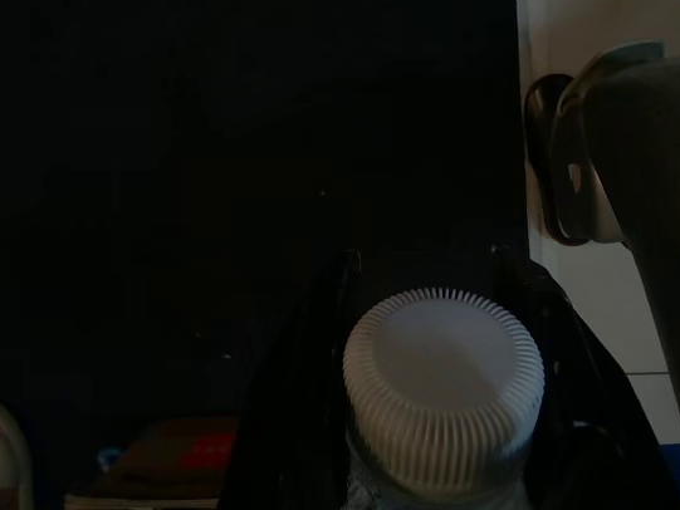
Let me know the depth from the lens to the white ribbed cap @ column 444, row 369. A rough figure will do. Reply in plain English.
The camera sees the white ribbed cap @ column 444, row 369 at a depth of 7 centimeters.
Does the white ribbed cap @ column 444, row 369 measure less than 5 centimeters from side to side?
yes
